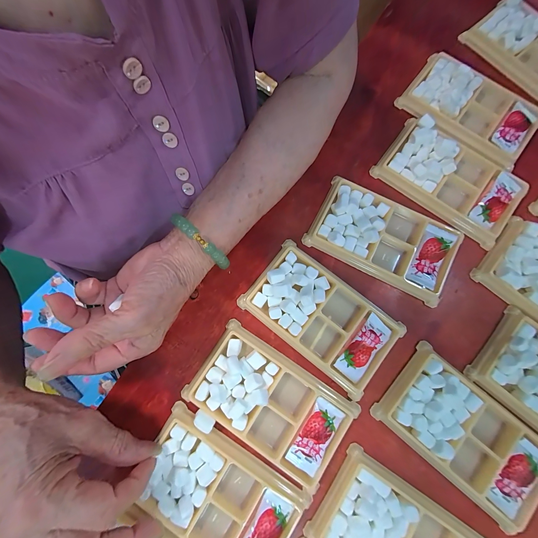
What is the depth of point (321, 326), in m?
0.21
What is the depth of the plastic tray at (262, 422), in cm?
20.8
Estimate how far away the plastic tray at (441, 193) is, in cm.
24.6
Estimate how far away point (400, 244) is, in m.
0.23
